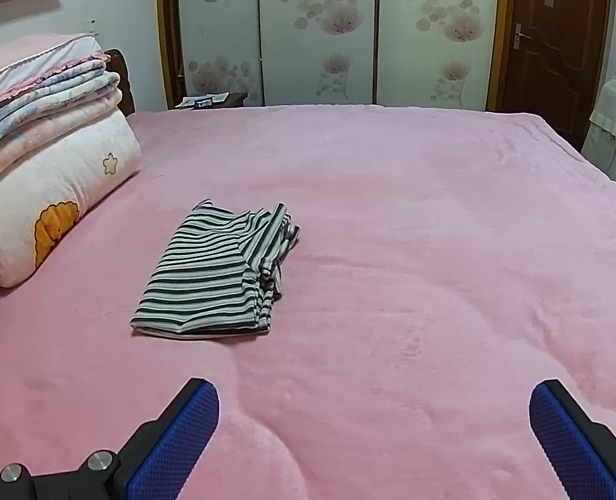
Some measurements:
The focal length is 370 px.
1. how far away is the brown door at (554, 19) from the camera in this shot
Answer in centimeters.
It's 197.5 cm away.
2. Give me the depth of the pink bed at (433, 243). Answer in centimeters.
About 64.5 cm from the camera.
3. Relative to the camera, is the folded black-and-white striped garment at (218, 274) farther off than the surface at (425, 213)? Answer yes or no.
no
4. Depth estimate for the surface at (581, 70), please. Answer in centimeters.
212.9 cm.
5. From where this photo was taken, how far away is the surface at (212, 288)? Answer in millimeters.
540 mm or so.
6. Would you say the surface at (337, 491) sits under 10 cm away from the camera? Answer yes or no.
no
